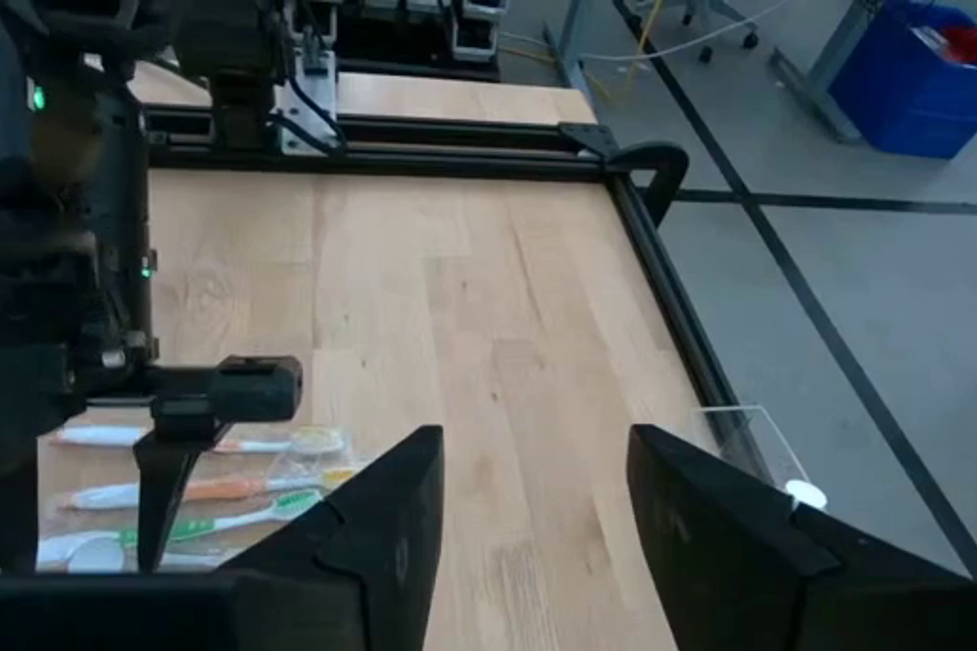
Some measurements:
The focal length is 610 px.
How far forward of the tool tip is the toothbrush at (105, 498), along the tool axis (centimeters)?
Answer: Projected onto the approach axis, the distance from the fingertips to the toothbrush at (105, 498) comes to 21.1 centimeters.
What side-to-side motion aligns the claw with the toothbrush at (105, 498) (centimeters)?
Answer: Lining my fingers up with the toothbrush at (105, 498) takes a sideways move of 23.3 centimeters left.
